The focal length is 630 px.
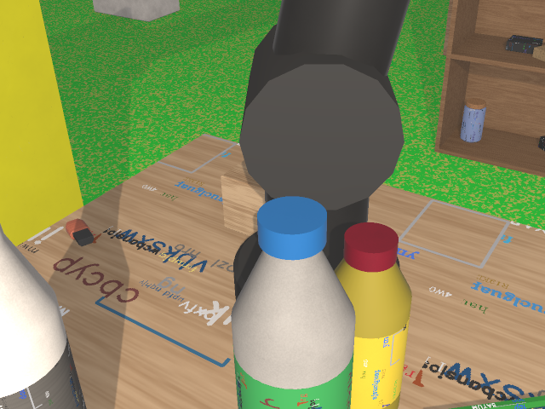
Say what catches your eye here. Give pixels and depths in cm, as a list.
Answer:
- plug (79, 232): 57.8 cm
- bottle (375, 313): 35.2 cm

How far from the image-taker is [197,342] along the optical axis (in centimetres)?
46.7

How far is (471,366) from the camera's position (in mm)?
440

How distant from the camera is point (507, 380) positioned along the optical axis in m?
0.43

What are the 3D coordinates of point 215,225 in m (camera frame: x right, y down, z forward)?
(-0.053, 0.020, 0.597)

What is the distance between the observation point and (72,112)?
7.823 feet

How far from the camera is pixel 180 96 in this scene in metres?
2.49

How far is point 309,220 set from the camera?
266 mm

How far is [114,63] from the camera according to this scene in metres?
2.84

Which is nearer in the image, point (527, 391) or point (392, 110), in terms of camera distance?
point (392, 110)

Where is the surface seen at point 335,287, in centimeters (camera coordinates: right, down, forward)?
(2.8, 3.7, 28.4)

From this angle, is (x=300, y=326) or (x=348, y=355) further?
(x=348, y=355)

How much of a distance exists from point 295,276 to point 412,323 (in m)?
0.24

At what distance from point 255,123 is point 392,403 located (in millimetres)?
194

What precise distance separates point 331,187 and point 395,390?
5.20 inches

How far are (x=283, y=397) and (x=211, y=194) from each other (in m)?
0.38

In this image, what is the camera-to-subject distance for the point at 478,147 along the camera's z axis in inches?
80.08

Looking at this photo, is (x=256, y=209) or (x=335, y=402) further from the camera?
(x=256, y=209)
